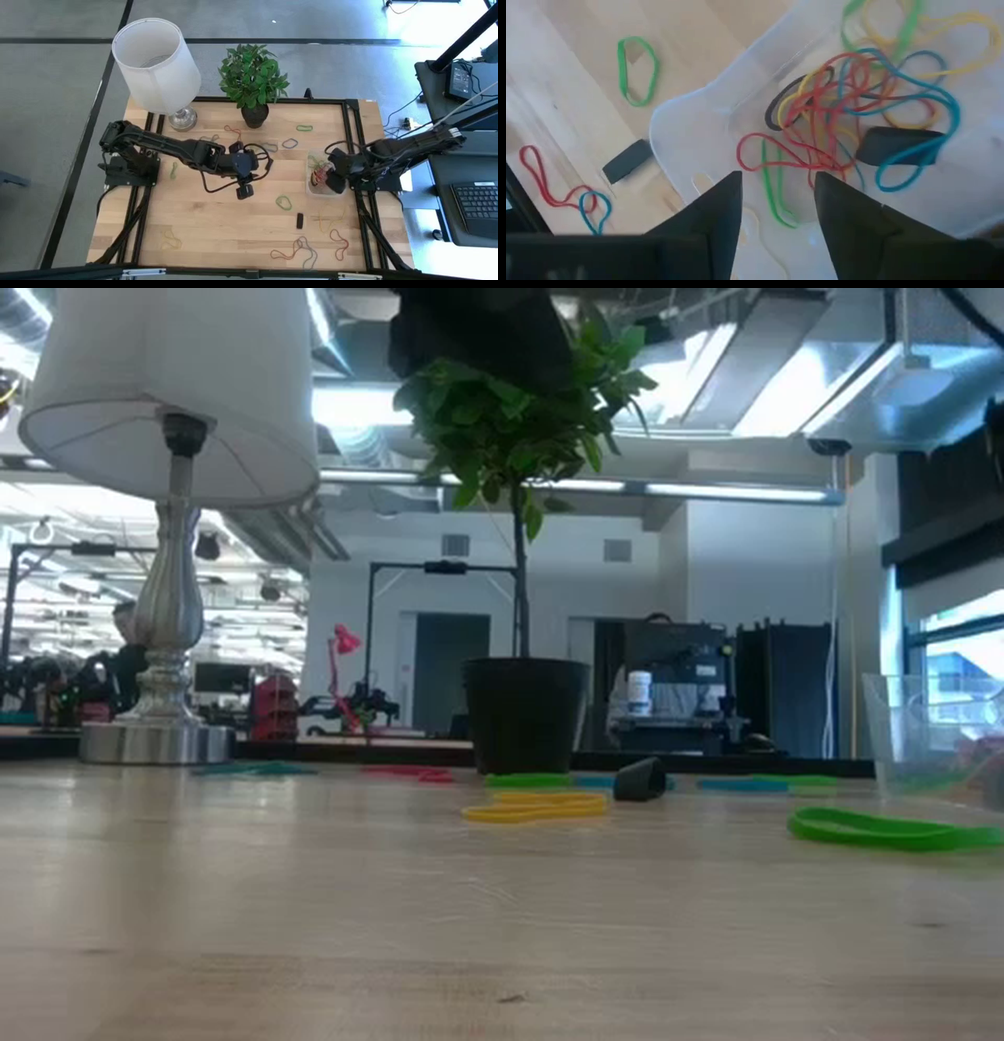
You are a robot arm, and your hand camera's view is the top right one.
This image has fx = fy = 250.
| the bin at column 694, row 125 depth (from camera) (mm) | 234 |
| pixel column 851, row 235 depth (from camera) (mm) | 71 |
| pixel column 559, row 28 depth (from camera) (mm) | 275 |
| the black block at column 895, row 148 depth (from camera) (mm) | 158 |
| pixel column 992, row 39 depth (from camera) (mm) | 160 |
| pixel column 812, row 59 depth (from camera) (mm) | 195 |
